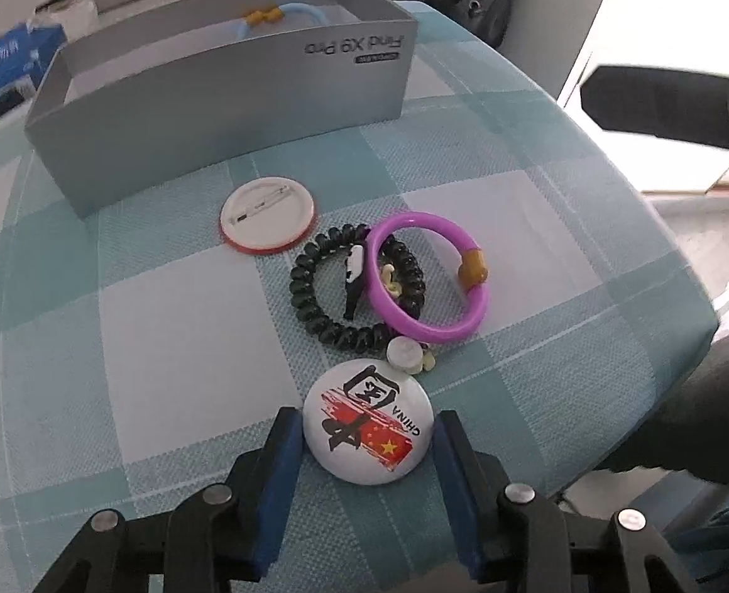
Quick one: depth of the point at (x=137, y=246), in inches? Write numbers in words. six inches
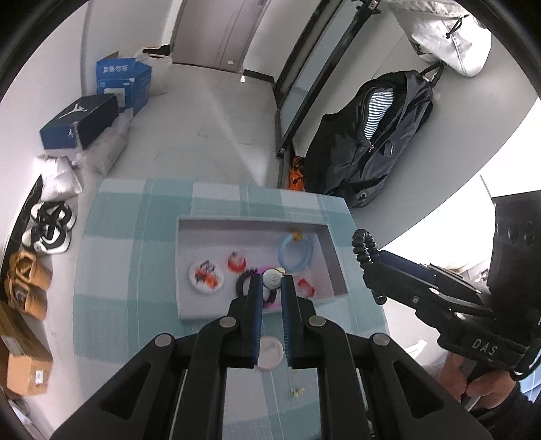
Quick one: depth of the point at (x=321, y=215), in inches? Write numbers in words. fourteen inches
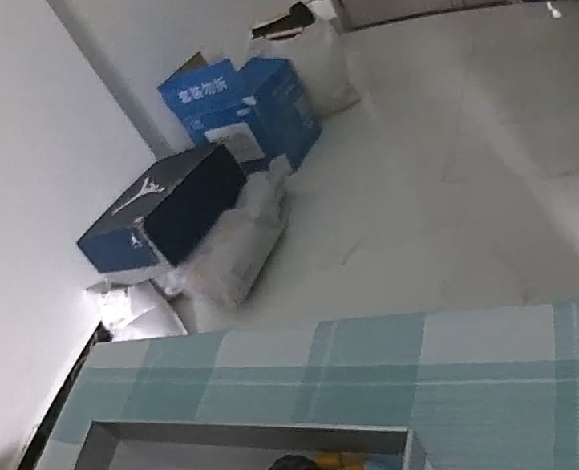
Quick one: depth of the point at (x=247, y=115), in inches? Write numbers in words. fifty-two inches
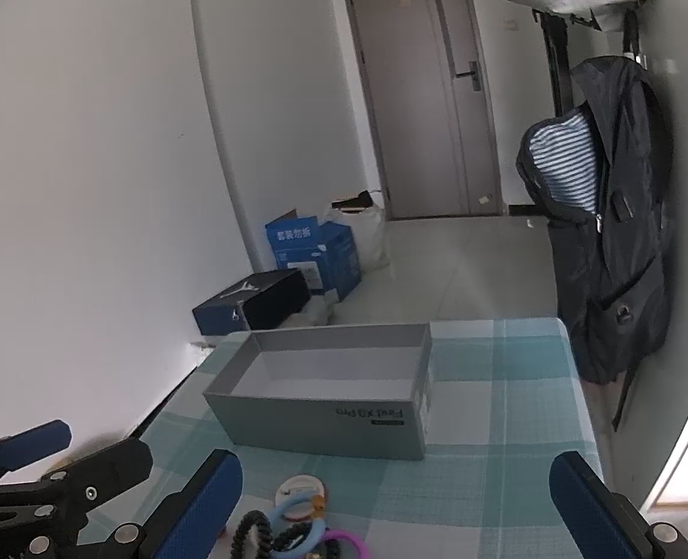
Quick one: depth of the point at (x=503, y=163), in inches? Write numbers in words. eighty-seven inches
